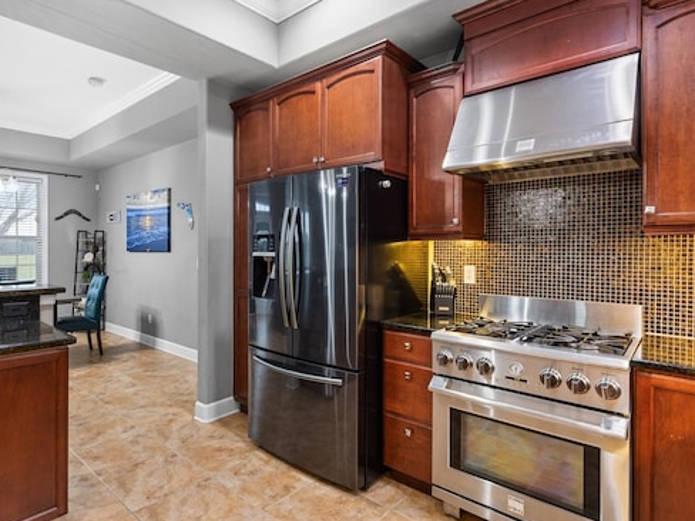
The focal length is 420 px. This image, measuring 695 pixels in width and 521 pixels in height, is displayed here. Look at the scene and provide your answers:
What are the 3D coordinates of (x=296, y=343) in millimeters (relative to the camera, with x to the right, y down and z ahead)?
(-321, 513, 2594)

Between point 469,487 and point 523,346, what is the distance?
76cm

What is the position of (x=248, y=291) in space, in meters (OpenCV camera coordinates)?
(-0.72, 0.22, 2.96)

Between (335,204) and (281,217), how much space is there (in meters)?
0.45

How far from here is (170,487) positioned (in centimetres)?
237

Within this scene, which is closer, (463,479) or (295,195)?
(463,479)

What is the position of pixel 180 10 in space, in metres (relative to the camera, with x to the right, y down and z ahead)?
(-1.00, -1.48, 2.37)

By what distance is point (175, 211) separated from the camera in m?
5.23

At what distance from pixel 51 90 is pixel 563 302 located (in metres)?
5.22

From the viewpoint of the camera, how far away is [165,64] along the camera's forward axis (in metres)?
2.94

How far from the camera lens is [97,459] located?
8.67 ft

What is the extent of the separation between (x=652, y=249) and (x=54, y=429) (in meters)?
3.00

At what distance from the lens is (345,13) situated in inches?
103

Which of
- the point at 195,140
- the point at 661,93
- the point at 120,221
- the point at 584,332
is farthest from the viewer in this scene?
the point at 120,221

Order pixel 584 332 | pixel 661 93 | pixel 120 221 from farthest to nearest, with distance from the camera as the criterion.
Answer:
pixel 120 221
pixel 584 332
pixel 661 93

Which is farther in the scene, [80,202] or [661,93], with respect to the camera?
[80,202]

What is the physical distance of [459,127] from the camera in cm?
234

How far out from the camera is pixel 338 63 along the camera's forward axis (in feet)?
8.72

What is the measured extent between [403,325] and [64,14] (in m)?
2.62

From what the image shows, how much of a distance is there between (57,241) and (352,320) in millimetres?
6034

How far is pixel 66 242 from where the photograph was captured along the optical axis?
249 inches

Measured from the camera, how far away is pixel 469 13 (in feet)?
7.67
